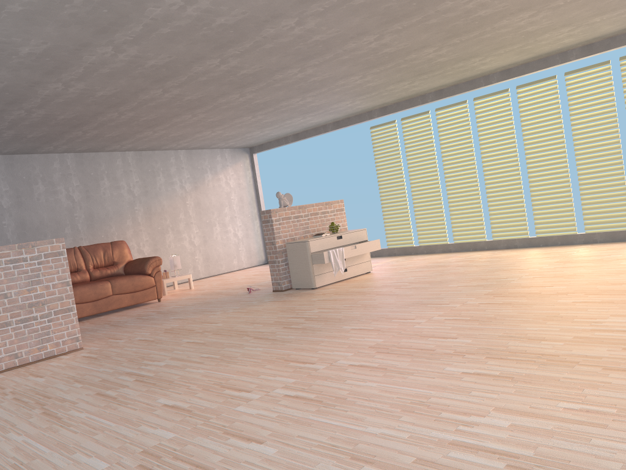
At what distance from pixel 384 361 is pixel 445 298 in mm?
1791

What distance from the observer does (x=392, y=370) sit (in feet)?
9.94

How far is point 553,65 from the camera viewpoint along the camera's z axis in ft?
23.0

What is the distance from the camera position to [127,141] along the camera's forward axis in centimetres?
851

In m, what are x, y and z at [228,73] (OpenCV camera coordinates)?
(-0.86, -1.65, 5.53)

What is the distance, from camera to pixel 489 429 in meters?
2.11

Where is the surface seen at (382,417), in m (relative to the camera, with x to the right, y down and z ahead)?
(0.31, 0.81, 2.40)

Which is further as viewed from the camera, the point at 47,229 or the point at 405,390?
the point at 47,229

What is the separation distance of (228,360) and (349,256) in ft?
10.7

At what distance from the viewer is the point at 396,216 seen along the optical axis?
9.08m

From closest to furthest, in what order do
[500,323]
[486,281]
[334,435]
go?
[334,435] < [500,323] < [486,281]

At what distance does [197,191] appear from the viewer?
10397 mm

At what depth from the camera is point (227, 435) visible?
2461mm

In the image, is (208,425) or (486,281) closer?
(208,425)

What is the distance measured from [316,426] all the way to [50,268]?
3.51 m

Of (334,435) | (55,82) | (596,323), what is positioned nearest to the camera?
(334,435)

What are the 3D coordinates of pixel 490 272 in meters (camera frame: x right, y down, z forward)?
(1.95, 0.41, 5.94)

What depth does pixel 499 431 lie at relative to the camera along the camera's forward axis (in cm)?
209

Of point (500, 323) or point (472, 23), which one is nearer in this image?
point (500, 323)

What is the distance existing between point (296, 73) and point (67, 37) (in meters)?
2.60

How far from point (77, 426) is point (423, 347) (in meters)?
2.04

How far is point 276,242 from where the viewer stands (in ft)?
22.5

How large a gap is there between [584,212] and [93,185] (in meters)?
7.44
